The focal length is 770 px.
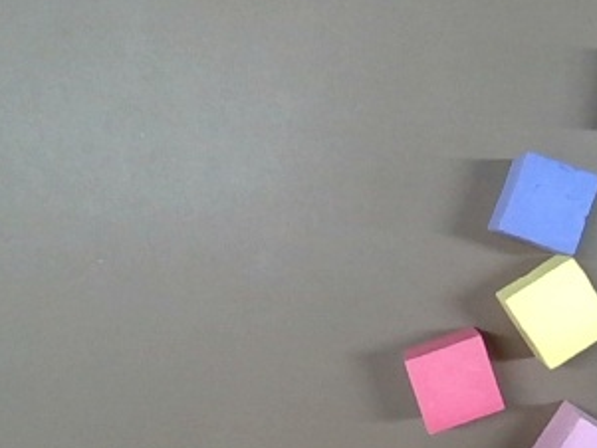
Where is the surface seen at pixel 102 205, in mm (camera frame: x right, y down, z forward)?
(-159, -13, 650)

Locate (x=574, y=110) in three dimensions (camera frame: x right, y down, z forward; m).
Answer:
(0.217, -0.089, 0.603)

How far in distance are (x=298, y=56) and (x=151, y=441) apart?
1.110ft

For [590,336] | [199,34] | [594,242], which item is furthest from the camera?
[199,34]

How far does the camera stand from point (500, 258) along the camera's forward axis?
0.61 meters

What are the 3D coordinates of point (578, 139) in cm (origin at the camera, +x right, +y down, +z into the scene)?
(22.1, -6.6, 60.3)

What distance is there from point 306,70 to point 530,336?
0.890 feet

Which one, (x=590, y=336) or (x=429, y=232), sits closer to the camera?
(x=590, y=336)

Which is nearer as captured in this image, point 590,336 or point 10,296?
point 590,336

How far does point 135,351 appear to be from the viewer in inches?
25.45

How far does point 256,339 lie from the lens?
634 mm

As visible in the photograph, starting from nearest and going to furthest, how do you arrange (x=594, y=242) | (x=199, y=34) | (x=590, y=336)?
1. (x=590, y=336)
2. (x=594, y=242)
3. (x=199, y=34)

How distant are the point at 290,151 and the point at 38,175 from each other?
208mm

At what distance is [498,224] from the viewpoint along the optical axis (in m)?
0.56

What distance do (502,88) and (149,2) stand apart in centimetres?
28.6

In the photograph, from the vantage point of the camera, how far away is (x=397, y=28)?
620 mm

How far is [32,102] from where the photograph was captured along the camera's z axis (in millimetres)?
657

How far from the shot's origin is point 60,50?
2.146 ft

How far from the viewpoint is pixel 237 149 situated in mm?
636

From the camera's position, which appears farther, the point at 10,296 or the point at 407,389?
the point at 10,296

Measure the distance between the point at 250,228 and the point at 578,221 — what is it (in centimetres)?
25.6

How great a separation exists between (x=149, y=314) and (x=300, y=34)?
0.839 ft

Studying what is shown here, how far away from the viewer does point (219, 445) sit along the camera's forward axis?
63.7cm
